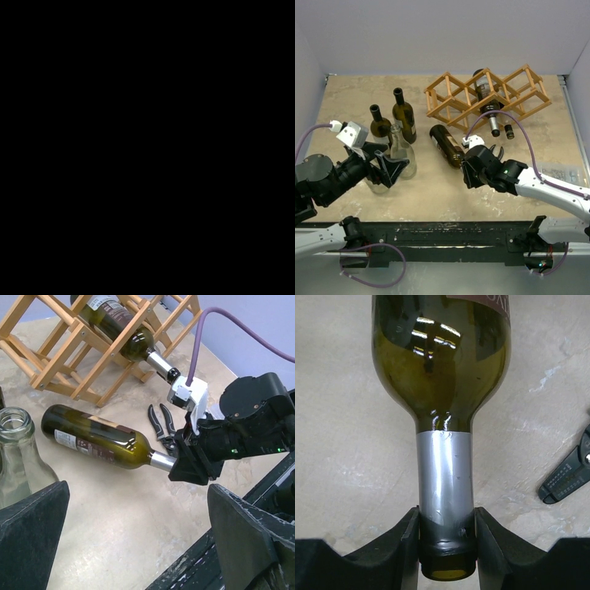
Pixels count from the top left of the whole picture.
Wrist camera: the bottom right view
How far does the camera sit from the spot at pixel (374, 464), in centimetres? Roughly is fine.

Somewhere near 23 centimetres.

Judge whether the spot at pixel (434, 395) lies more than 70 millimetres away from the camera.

yes

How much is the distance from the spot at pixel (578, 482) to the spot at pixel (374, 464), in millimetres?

Approximately 169 millimetres.

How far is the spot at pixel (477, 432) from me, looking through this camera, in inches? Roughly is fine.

9 inches.

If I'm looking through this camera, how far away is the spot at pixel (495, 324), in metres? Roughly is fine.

Roughly 0.12 metres from the viewpoint.

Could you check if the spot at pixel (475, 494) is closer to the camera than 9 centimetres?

no

